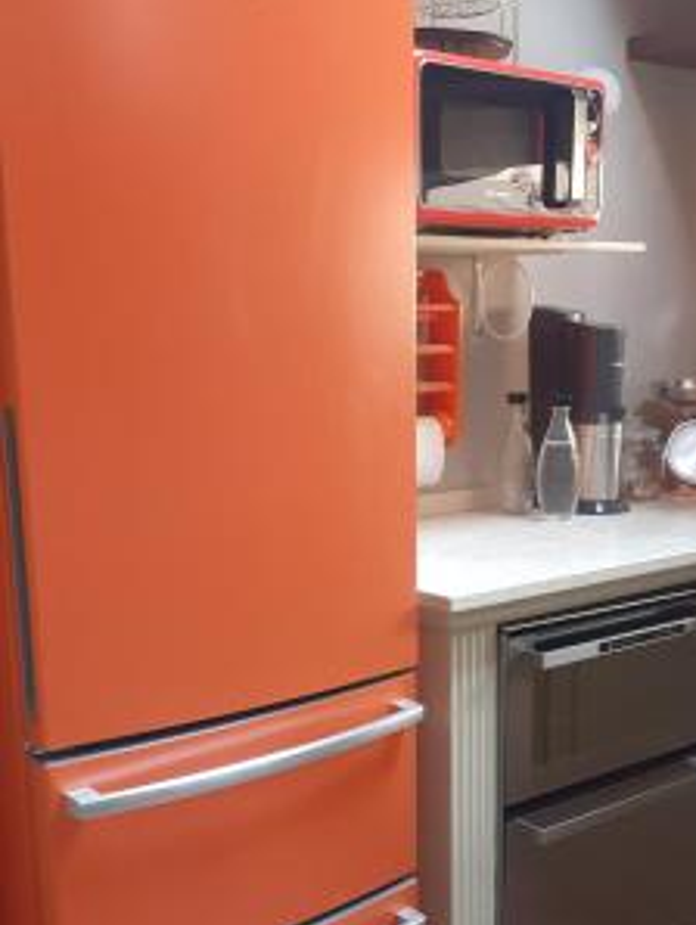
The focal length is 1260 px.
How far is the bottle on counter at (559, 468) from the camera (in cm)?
248.4
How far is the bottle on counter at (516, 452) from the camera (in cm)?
252.7
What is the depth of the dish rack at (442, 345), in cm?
241.2
